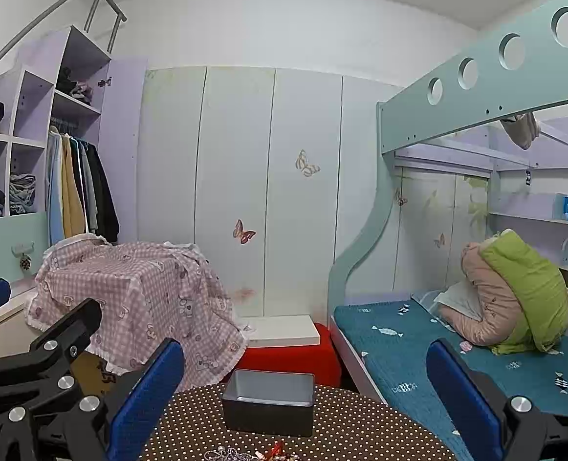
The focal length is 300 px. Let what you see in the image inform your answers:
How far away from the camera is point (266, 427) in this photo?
0.399 m

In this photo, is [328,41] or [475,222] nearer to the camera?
[328,41]

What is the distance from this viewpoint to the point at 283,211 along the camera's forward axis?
167.1cm

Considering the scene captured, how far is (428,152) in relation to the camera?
165.3 centimetres

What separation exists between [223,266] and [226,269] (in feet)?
0.084

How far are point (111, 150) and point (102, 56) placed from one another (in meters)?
0.590

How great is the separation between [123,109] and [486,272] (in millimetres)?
2095

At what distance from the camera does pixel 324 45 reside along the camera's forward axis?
1604 mm

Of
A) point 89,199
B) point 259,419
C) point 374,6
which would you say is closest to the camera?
point 259,419

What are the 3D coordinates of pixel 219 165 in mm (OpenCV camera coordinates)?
(-357, -361, 1612)

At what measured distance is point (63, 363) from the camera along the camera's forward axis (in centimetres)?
9.0

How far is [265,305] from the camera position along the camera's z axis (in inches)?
67.52

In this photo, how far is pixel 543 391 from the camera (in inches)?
26.85

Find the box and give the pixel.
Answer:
(269, 402)

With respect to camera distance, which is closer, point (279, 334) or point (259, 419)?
point (259, 419)

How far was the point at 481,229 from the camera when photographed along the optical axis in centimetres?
177.8

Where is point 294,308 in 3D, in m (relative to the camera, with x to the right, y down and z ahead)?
(0.062, 0.456, 1.733)

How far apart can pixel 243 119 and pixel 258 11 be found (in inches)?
30.54
